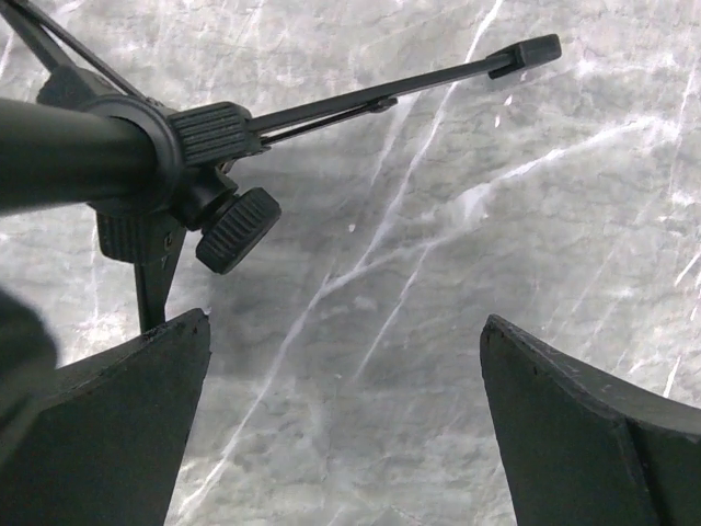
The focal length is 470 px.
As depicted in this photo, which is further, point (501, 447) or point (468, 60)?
point (468, 60)

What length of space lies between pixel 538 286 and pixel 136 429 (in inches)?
5.99

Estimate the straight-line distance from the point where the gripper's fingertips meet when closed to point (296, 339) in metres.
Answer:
0.04

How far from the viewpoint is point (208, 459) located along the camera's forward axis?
0.18 m

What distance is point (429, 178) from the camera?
0.18m

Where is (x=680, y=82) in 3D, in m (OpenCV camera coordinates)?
(0.131, -0.071, 0.182)

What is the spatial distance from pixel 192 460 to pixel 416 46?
176 mm

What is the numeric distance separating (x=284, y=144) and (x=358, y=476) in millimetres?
134

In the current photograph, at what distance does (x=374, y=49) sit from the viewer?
0.543 ft

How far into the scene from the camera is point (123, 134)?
0.09 m

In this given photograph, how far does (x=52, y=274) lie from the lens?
0.540 ft

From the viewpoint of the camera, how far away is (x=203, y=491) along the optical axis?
7.30 inches

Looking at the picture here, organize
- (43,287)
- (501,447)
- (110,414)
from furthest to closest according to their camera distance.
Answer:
(43,287) > (501,447) > (110,414)

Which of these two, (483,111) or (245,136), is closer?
(245,136)

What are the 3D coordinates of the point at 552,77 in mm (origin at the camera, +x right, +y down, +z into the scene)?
(76, -70, 175)

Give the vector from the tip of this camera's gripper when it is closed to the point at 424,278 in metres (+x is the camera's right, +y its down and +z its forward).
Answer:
(0.031, -0.012, 0.033)

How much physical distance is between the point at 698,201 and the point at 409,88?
0.13 meters

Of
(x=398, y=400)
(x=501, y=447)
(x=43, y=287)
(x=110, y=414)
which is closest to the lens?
(x=110, y=414)

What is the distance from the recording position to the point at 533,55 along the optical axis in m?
0.17

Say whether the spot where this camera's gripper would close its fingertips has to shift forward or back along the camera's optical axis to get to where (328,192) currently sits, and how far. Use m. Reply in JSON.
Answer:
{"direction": "forward", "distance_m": 0.023}

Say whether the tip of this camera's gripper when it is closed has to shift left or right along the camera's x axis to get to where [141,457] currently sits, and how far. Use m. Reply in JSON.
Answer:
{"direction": "left", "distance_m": 0.045}

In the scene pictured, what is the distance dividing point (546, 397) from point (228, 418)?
0.13 m

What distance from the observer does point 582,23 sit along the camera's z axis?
17.3 centimetres

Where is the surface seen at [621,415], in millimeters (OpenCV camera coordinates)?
(42, 23, 71)

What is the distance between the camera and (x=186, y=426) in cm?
13.2

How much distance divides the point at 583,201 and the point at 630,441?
142mm

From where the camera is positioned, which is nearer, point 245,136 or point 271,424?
point 245,136
